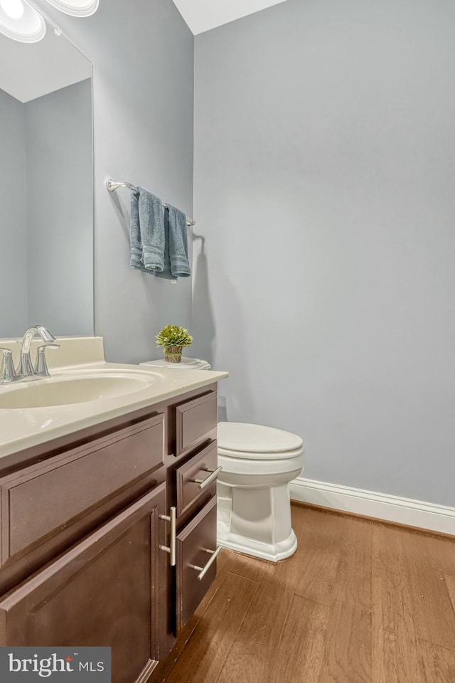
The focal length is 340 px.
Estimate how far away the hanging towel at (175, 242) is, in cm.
163.3
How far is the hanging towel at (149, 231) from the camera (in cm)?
144.8
